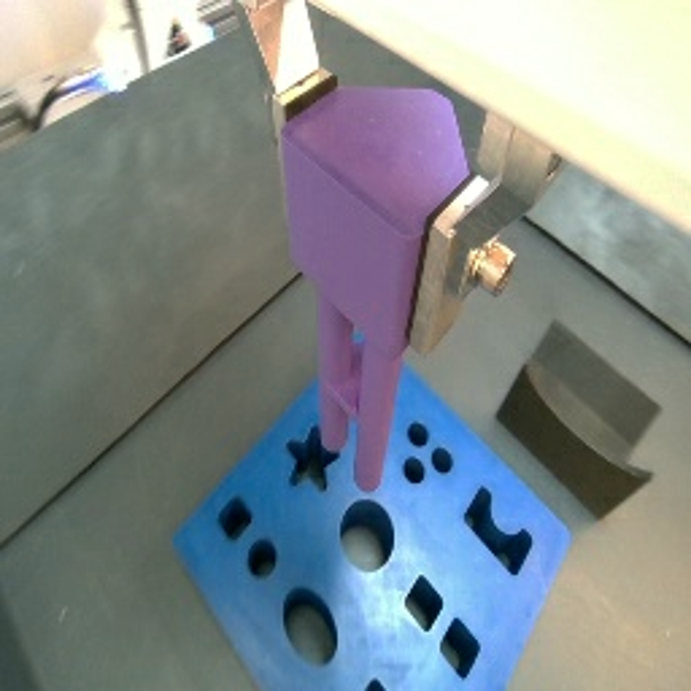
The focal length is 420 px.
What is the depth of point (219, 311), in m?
0.458
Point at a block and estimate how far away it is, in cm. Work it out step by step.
Pixel: (581, 414)
Endpoints: (544, 466), (621, 375)
Apparent size = √((621 - 544)² + (466 - 375)²) = 119 px
Real size ≈ 12.0 cm
Distance from the camera = focal length × real size / apparent size = 420 × 12.0 / 119 = 42.4 cm
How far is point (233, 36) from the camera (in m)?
0.448
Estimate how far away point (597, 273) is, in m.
0.549
